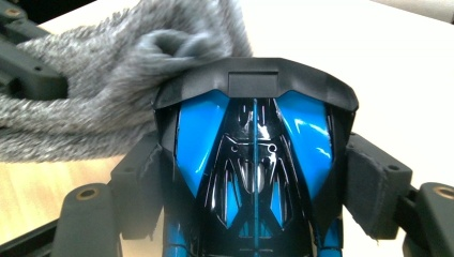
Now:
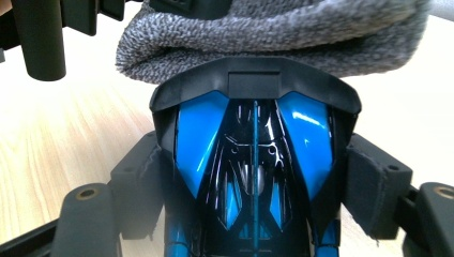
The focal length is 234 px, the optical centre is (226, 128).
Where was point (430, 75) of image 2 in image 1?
[382, 64]
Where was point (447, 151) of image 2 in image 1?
[394, 138]
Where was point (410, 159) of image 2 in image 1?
hidden
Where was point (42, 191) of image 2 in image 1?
out of view
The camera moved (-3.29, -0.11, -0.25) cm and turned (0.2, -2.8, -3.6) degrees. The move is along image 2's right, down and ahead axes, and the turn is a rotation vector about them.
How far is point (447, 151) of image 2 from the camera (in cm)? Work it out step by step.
Same point in image 1: (394, 138)
Lens distortion: small
Corrected for the turn = (394, 138) rotated by (-0.2, 2.8, 3.6) degrees = (411, 151)
Shift in x = 411 − 447 = -36 px
Pixels from centre = 411 − 226 = 185 px
Depth = (focal length × move right − pixels from centre × move ahead) / shift = (234 × (-3.29) − 185 × (-0.25)) / (-36) = (-769.86 − (-46.25)) / (-36) = -723.61 / (-36) = 20.1 cm
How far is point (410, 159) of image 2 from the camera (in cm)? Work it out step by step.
Same point in image 1: hidden, so can't triangulate
Depth ≈ 20.1 cm
